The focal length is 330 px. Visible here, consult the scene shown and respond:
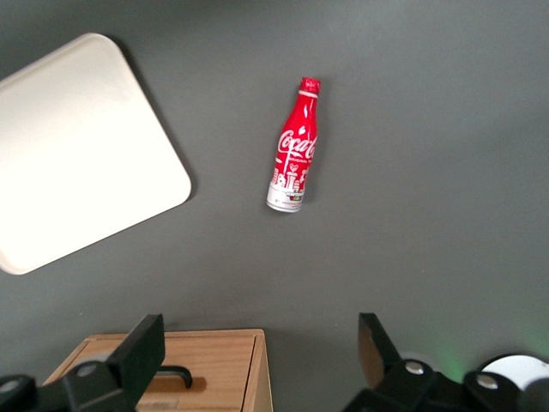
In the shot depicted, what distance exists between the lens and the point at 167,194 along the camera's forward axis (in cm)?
52.4

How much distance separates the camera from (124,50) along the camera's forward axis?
46.8 centimetres

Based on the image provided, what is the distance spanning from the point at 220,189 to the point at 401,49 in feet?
1.093

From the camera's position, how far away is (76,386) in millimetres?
89

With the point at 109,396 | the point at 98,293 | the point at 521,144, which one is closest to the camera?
the point at 109,396

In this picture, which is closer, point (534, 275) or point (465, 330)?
point (534, 275)

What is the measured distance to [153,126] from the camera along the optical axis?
496 mm

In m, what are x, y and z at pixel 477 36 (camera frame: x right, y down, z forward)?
(0.273, -0.234, 0.450)

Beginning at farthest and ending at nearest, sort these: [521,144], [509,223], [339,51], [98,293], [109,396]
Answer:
[98,293] > [509,223] > [521,144] > [339,51] > [109,396]

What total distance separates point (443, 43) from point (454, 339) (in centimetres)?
49.6

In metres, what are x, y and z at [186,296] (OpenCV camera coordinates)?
(-0.162, 0.159, 0.582)

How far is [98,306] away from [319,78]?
0.545 meters

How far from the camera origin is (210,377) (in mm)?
498

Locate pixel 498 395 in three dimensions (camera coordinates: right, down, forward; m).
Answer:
(0.056, 0.048, 0.083)

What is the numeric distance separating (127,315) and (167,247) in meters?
0.162

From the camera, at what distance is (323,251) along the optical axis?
0.549m

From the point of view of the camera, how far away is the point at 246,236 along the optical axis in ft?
1.786

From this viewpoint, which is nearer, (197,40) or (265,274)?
(197,40)

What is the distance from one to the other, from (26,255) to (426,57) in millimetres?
717

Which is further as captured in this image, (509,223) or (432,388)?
(509,223)

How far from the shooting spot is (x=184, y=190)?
1.707 ft

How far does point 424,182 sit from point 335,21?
269mm

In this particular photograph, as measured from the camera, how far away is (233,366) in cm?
51.6
